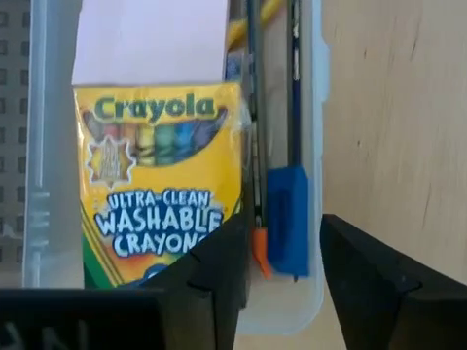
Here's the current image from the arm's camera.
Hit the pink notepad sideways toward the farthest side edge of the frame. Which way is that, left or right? Right
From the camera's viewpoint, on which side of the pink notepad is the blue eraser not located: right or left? Left
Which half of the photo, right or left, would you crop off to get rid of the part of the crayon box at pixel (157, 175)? Left
